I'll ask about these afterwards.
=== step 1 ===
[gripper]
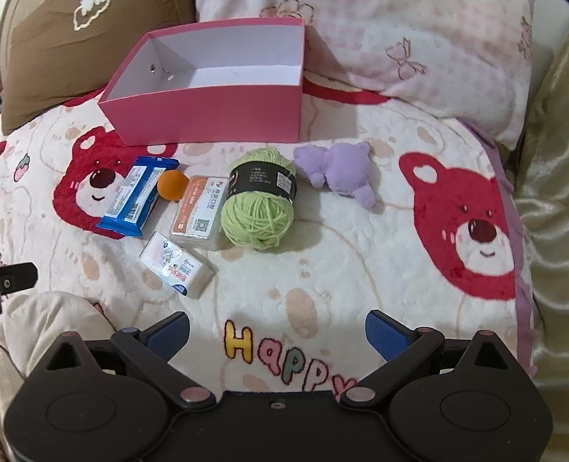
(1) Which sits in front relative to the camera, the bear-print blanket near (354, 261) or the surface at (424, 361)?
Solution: The surface at (424, 361).
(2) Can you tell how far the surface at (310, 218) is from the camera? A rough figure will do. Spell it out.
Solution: Thirty-four centimetres.
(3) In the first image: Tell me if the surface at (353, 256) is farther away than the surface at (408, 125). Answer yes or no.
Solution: No.
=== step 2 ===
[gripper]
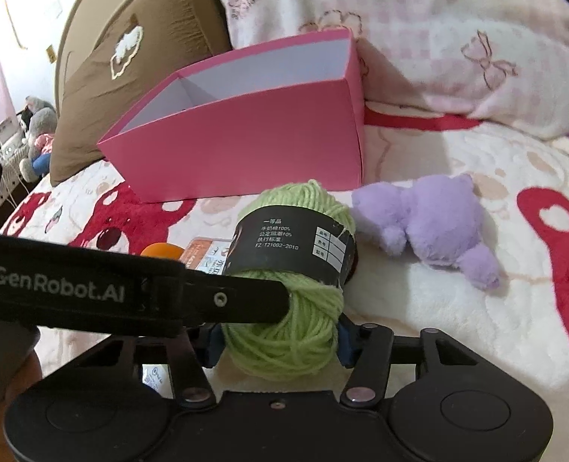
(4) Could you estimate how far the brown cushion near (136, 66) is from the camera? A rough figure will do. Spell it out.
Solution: Forty-two centimetres.
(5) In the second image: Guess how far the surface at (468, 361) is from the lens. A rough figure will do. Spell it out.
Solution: Six centimetres.
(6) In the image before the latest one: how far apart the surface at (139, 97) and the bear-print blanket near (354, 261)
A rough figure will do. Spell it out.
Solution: Thirty-four centimetres.
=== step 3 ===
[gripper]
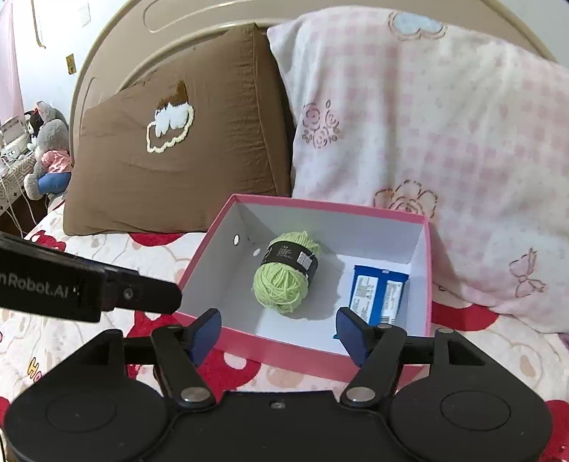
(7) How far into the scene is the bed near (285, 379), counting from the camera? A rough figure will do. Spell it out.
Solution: Thirty-two centimetres.
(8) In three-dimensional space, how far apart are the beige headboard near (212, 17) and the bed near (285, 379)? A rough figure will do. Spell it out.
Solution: Sixty-two centimetres.
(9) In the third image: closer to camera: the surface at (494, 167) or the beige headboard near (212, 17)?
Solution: The surface at (494, 167).
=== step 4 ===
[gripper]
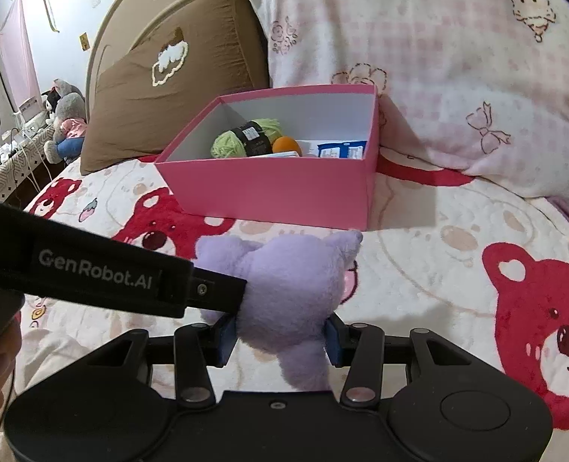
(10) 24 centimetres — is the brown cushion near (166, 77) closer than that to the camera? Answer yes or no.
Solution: No.
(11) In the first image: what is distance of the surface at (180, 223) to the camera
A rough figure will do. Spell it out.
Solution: Thirty-one centimetres.
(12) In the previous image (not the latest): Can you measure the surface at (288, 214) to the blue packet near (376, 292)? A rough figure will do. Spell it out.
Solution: Seventeen centimetres.
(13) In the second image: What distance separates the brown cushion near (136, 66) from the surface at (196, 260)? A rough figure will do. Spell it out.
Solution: Forty-seven centimetres.
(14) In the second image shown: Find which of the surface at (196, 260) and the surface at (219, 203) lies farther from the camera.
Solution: The surface at (219, 203).
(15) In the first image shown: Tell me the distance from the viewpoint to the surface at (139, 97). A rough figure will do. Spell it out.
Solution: Thirty centimetres.
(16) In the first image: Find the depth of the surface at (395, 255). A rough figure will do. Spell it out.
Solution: Thirty-one centimetres.
